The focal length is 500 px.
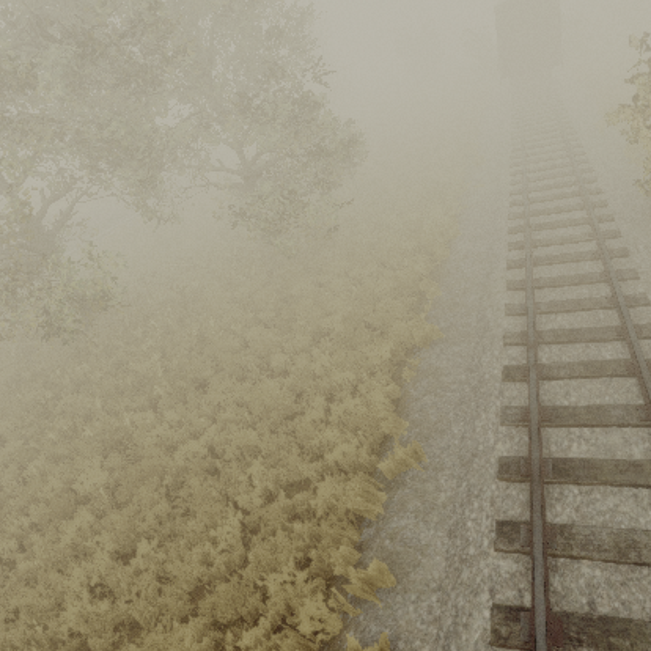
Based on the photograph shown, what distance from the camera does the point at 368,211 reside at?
737 inches

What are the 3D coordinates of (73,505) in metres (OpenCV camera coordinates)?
(-4.45, 3.20, 9.11)

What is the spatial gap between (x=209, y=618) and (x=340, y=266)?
10.0 meters

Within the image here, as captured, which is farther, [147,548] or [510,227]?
[510,227]

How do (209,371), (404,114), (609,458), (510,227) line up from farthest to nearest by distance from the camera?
(404,114) > (510,227) > (209,371) > (609,458)

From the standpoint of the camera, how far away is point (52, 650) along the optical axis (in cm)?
697

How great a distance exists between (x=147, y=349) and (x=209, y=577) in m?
7.55

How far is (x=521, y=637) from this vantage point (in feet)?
15.6

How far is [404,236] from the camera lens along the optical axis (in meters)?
16.4

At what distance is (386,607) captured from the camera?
562cm

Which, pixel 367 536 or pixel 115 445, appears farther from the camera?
pixel 115 445

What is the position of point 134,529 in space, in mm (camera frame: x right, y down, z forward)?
(-3069, 3300, 8269)

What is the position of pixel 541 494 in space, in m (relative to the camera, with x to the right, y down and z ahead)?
(2.66, 2.08, 6.02)

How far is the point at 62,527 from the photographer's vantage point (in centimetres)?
827

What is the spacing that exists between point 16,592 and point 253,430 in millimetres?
4384

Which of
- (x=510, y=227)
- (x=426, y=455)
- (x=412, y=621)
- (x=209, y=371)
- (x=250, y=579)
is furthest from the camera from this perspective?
(x=510, y=227)

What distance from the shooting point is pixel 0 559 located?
29.2 ft

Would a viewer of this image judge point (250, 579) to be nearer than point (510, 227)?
Yes

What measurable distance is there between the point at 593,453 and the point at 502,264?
611 cm

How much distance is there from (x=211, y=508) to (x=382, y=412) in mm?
3087
